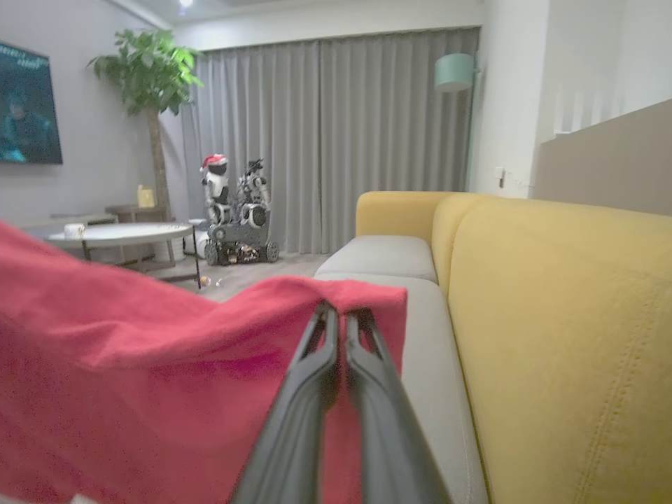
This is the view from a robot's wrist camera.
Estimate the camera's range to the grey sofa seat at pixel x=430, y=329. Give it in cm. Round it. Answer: 92
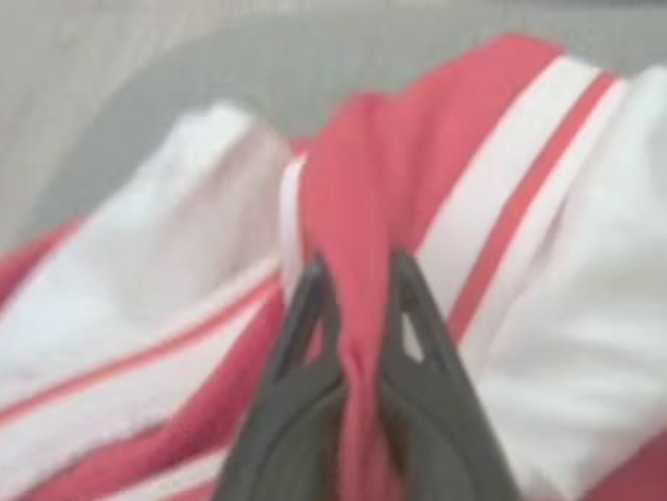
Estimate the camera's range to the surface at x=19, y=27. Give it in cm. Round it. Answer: 90
